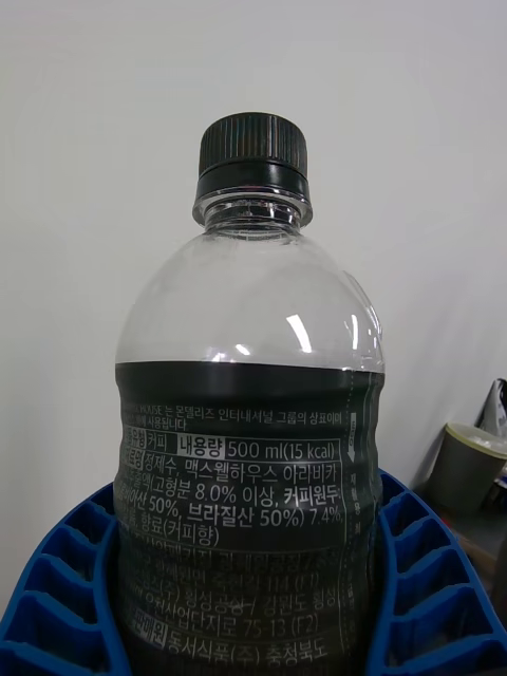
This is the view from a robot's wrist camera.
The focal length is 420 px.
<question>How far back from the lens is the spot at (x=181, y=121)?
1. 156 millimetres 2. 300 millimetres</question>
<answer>2</answer>
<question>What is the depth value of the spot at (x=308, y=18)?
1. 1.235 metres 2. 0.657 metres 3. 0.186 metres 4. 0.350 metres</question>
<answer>4</answer>
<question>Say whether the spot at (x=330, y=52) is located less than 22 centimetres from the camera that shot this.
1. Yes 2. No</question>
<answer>2</answer>
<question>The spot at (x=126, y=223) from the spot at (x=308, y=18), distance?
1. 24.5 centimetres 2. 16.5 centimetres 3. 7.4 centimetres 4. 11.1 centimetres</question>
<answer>1</answer>
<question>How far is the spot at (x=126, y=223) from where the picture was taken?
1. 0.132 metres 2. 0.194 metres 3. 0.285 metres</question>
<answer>3</answer>
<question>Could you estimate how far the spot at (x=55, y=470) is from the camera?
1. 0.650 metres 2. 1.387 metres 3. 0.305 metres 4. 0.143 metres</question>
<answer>3</answer>
